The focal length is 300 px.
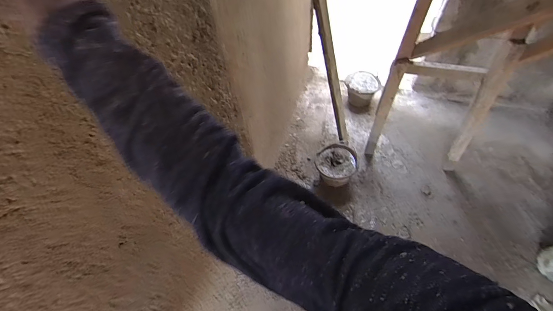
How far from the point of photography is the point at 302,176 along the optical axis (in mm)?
1750

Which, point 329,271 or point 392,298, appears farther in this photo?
point 329,271

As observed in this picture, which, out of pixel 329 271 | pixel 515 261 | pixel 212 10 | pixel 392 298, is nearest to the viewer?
pixel 392 298

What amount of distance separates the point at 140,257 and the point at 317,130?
1425 millimetres

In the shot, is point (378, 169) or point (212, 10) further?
point (378, 169)

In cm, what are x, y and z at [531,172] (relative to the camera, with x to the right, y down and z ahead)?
(143.0, 9.6, 167.4)

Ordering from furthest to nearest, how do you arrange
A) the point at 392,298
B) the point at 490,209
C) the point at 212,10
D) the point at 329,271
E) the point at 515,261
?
the point at 490,209
the point at 515,261
the point at 212,10
the point at 329,271
the point at 392,298

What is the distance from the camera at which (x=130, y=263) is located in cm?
66.6

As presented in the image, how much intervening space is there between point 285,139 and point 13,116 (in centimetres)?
157.7

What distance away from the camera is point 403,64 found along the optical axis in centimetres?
129.6

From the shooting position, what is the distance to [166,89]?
0.276 meters

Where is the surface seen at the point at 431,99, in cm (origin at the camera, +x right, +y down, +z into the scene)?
(103.0, -37.4, 197.7)

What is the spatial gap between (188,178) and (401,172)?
5.380 ft

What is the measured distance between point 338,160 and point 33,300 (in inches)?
55.21

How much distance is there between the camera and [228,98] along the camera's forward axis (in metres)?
0.994

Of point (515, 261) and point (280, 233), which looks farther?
point (515, 261)

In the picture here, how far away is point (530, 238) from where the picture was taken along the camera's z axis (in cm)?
143.6

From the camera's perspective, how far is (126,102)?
0.864 ft

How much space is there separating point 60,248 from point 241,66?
30.09 inches

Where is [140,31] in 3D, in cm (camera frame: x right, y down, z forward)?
(-25.6, -23.4, 56.2)

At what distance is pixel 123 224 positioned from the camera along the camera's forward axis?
2.027 feet

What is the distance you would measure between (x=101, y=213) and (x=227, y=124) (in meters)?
0.534

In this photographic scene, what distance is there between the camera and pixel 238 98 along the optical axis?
42.10 inches
